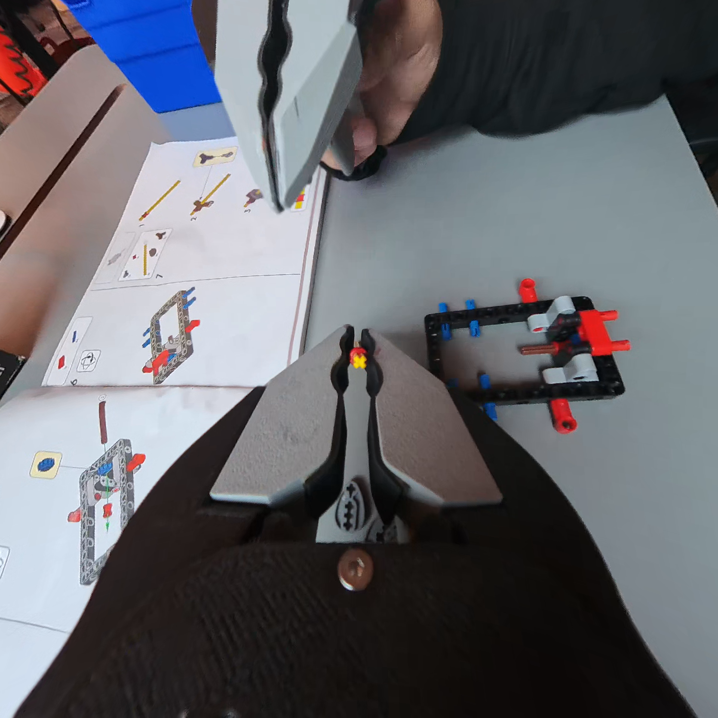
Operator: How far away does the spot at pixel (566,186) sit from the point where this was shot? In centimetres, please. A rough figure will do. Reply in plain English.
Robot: 21 cm from the camera.
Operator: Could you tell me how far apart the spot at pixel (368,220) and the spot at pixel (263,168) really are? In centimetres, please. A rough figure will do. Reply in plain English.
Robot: Around 13 cm, point to point.
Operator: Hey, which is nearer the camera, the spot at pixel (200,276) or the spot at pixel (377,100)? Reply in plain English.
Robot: The spot at pixel (377,100) is closer.
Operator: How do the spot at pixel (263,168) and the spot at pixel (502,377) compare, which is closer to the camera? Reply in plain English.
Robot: The spot at pixel (263,168), by the look of it.
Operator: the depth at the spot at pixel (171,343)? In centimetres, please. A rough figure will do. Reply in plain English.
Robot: It's about 21 cm away.
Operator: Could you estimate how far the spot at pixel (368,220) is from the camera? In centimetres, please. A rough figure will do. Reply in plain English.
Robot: 23 cm.
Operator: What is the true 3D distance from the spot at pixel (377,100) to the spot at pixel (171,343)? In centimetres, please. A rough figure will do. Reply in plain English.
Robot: Around 21 cm, point to point.
